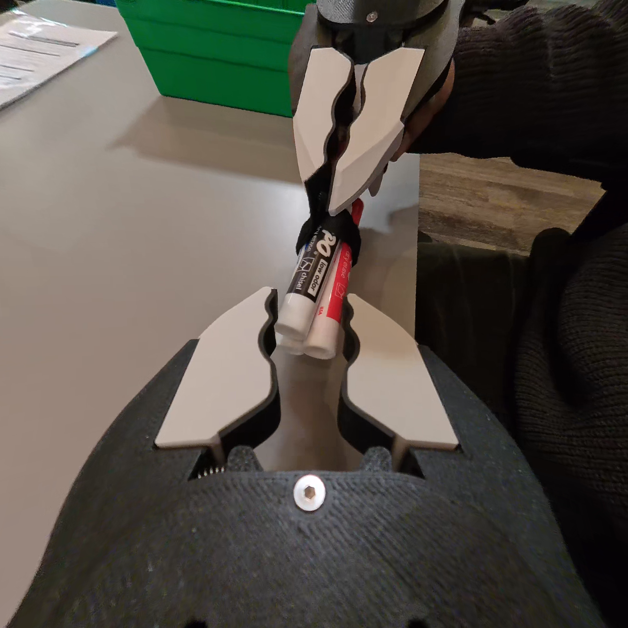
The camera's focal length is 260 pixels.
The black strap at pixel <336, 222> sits 152 millimetres from the camera.
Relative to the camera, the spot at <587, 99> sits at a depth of 221 millimetres.
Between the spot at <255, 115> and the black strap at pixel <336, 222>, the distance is 320 millimetres.
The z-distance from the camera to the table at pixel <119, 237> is 246 millimetres.
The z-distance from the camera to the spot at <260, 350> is 90 millimetres.
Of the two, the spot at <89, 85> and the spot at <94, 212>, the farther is the spot at <89, 85>.
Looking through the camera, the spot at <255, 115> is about 363 millimetres away.
